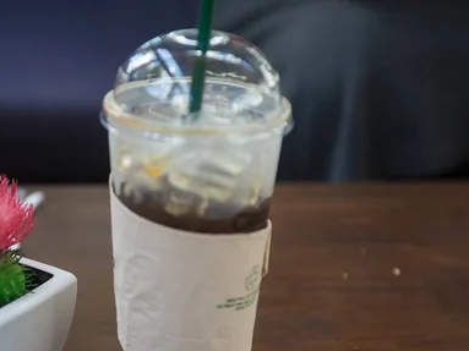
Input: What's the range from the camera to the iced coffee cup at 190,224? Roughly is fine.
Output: 61 centimeters
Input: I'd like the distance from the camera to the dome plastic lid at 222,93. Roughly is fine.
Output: 64 centimeters
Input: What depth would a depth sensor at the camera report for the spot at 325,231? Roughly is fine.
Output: 90 centimeters
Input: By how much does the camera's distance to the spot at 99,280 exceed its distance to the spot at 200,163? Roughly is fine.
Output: 22 centimeters
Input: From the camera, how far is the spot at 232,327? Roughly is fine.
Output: 63 centimeters
